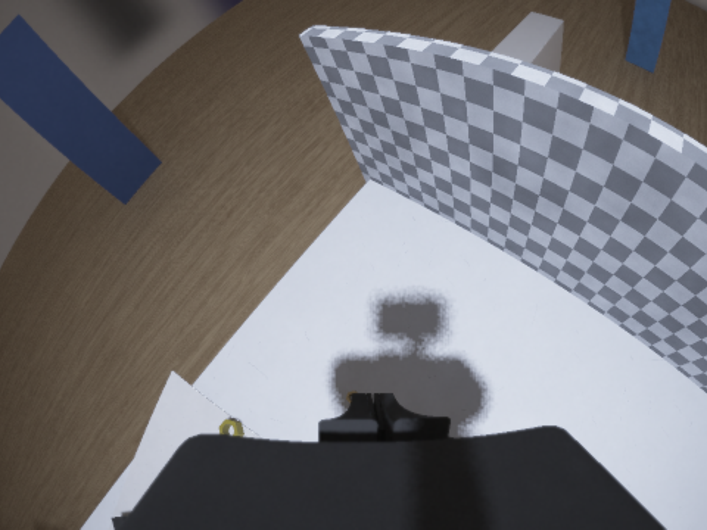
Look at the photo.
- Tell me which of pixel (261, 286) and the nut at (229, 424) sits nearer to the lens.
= nut at (229, 424)
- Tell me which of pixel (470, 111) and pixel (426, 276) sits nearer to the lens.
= pixel (470, 111)
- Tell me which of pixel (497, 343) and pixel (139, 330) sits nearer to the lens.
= pixel (497, 343)
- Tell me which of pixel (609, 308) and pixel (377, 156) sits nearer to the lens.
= pixel (609, 308)
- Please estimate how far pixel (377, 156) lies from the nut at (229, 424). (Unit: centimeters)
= 36.2
